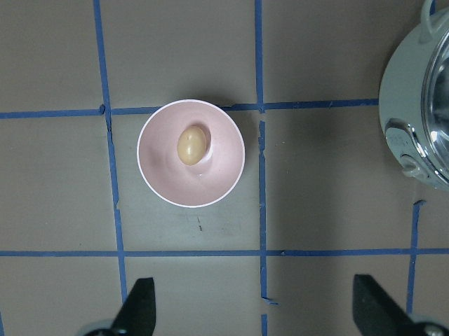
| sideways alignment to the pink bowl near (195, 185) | 6.1 centimetres to the left |
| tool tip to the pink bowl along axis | 34.4 centimetres |
